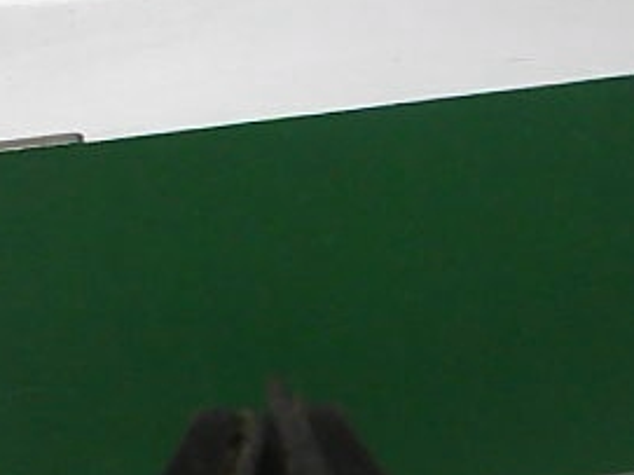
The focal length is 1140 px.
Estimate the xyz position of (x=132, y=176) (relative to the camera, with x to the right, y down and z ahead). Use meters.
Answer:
(-0.062, -0.020, 0.379)

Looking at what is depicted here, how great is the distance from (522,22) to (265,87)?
0.126 m

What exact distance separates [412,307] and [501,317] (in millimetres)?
26

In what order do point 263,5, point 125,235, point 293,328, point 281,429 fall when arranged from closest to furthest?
point 281,429 < point 293,328 < point 125,235 < point 263,5

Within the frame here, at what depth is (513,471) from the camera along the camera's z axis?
30.8cm

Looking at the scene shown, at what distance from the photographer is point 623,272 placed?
352 mm

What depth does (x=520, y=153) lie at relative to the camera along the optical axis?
1.263 feet

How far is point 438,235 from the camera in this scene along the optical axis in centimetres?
36.2

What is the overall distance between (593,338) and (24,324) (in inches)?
6.57

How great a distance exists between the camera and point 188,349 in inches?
13.13

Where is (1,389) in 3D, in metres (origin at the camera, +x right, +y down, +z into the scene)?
(-0.090, 0.044, 0.325)

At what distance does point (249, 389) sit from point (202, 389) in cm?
1.3

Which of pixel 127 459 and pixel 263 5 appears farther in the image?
pixel 263 5

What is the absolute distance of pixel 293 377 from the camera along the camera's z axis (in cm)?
32.7

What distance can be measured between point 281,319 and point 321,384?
2.6 centimetres

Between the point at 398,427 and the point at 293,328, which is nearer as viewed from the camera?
the point at 398,427

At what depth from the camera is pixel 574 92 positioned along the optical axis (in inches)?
15.85

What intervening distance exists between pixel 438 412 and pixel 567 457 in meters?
0.035

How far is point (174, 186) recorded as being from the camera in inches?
14.80

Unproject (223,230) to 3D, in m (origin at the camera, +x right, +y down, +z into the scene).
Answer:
(-0.030, -0.002, 0.364)

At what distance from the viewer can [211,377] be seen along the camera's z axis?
0.328 metres

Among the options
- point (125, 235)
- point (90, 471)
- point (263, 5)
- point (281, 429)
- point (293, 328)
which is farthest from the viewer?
point (263, 5)
